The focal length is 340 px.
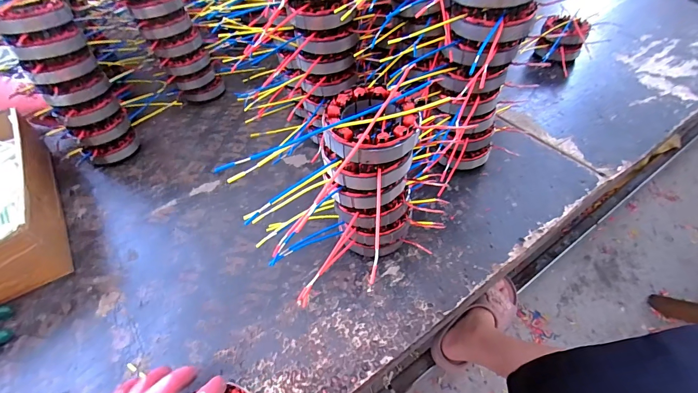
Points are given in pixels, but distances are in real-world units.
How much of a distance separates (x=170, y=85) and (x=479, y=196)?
57.7 centimetres

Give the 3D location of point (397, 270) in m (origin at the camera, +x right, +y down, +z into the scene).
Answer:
(0.058, 0.089, 0.408)

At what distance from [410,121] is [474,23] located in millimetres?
156

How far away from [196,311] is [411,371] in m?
0.485

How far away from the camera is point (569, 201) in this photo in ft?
1.505

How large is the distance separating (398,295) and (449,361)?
1.247 feet

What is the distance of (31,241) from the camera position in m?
0.377

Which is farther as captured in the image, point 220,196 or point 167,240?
point 220,196

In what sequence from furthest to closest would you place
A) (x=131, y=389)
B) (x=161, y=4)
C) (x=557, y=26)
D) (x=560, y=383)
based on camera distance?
(x=557, y=26) > (x=161, y=4) > (x=560, y=383) > (x=131, y=389)

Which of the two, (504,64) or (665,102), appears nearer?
(504,64)

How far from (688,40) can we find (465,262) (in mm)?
790

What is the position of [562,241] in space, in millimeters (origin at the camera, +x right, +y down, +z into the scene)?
(552, 118, 873)

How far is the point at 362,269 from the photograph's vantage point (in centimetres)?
41.4

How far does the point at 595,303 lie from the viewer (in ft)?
2.920

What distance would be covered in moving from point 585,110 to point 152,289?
0.728 m

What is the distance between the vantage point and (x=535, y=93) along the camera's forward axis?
64.3 cm

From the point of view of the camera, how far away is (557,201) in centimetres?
46.2

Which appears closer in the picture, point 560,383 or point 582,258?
point 560,383

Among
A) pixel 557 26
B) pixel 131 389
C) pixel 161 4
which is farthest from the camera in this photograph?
pixel 557 26

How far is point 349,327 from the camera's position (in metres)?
0.367

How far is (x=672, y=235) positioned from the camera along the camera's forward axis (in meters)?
0.997

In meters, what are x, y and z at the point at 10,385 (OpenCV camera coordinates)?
(-0.345, 0.192, 0.343)

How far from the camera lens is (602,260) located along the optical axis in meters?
0.974
